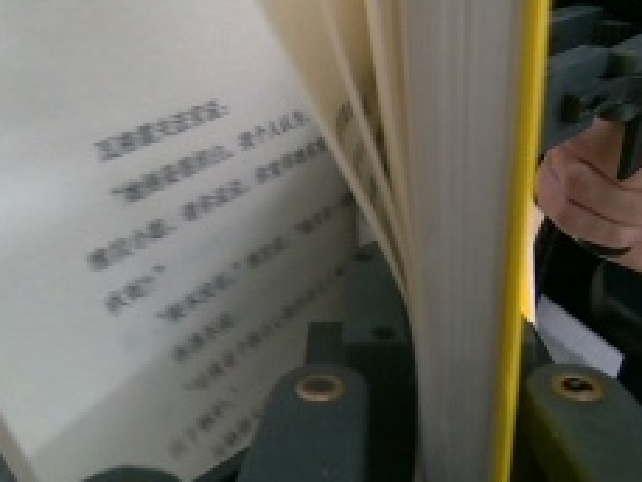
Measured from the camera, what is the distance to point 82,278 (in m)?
0.095

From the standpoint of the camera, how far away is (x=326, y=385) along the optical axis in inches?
2.94

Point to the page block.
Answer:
(463,239)

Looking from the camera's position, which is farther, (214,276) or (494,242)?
(214,276)

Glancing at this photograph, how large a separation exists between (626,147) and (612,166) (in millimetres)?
29

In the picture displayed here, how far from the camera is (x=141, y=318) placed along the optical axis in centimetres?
10.1

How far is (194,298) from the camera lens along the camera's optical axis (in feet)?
0.364

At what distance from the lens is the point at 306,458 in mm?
62

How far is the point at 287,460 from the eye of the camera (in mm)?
61

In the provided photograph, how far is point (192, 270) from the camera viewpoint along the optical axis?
0.110 metres

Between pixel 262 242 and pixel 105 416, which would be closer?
pixel 105 416

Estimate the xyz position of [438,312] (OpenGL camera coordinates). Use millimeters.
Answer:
(14, -9, -72)

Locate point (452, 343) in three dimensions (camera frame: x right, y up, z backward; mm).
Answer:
(16, -12, -71)

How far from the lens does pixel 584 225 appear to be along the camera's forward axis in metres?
0.247

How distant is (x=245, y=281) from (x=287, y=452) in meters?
0.062

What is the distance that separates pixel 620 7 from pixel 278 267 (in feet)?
0.572

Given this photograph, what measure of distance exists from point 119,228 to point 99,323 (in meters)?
0.015
